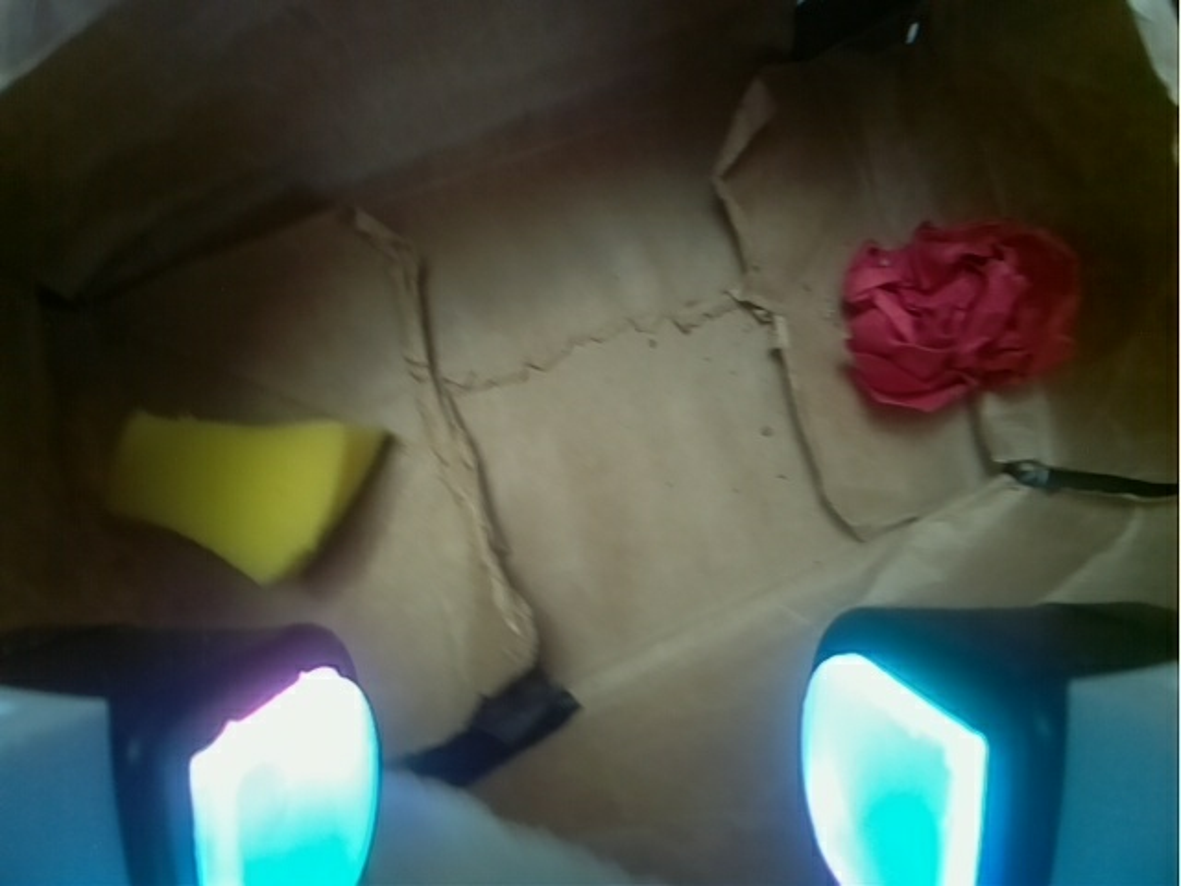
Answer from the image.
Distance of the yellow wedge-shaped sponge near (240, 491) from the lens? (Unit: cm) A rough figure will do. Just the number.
17

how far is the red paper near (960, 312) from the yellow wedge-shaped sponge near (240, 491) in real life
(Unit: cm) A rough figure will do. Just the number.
21

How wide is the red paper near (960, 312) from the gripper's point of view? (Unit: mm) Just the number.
66

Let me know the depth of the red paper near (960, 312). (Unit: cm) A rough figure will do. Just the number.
17

